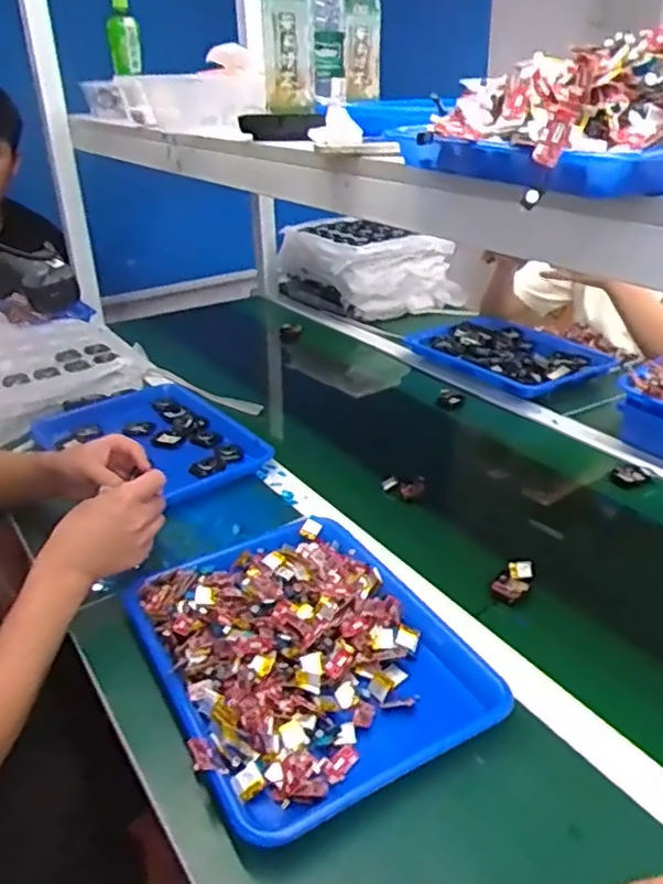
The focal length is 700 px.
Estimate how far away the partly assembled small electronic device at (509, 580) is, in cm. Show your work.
Edges: (532, 561), (498, 600)
True span ≈ 5.5 cm
Apparent span = sqrt((532 - 498)^2 + (600 - 561)^2) = 52 px
Depth = focal length * true span / apparent span = 700 * 5.5 / 52 = 74.0 cm
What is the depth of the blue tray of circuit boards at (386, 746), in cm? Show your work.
Edges: (224, 821), (504, 681)
True span ≈ 29.5 cm
Apparent span = sqrt((504 - 224)^2 + (821 - 681)^2) = 313 px
Depth = focal length * true span / apparent span = 700 * 29.5 / 313 = 66.0 cm
